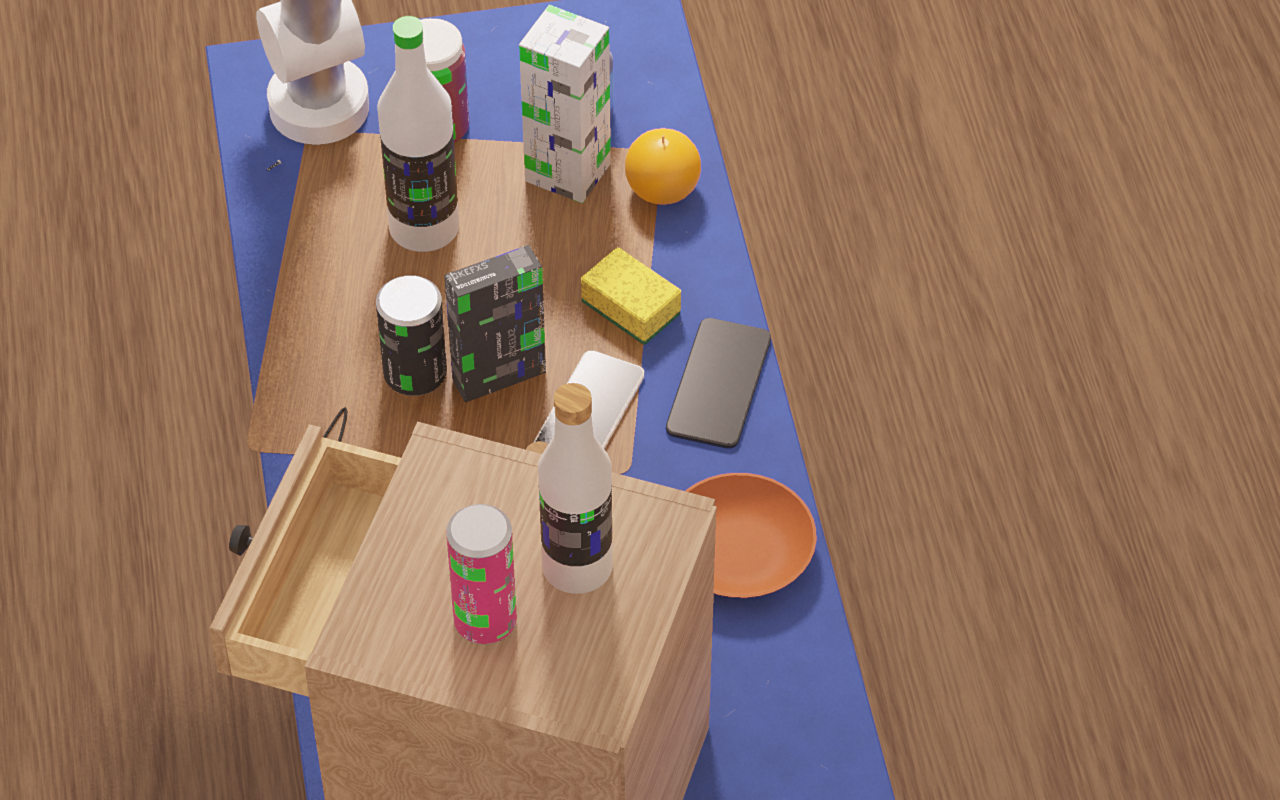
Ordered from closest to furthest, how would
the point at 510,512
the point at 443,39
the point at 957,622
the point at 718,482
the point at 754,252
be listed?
the point at 510,512 < the point at 718,482 < the point at 443,39 < the point at 957,622 < the point at 754,252

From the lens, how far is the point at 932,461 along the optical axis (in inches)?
161.88

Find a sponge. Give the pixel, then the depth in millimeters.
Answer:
(631, 296), 3237 millimeters

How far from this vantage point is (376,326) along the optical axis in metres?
3.264

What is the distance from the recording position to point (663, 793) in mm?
2791

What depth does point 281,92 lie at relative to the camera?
3.422m

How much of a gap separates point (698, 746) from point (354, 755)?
1.299 ft

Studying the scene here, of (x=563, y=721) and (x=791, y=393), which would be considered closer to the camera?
(x=563, y=721)

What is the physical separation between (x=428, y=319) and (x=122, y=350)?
1214 mm

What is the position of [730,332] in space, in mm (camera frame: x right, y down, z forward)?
(95, -71, 3249)

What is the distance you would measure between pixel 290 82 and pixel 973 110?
1.409m

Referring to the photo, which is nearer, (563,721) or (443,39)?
(563,721)

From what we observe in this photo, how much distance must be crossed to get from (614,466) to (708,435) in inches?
4.00

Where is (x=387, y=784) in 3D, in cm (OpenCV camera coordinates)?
(-21.9, 33.3, 269.1)

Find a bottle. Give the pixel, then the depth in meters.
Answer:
(575, 497), 2.515 meters

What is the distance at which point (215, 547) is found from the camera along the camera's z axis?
4026 mm

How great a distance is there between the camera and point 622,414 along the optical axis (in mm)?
3186

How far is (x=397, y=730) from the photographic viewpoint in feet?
8.572

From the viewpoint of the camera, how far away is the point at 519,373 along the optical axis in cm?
320.5
